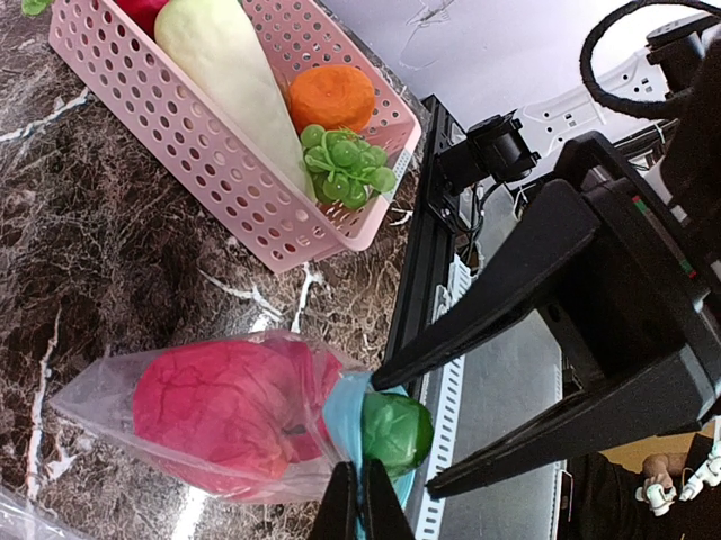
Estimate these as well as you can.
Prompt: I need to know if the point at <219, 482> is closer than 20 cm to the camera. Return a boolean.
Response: true

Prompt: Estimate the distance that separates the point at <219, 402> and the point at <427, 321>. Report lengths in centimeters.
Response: 31.5 cm or so.

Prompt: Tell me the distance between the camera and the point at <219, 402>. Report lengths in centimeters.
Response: 11.8 cm from the camera.

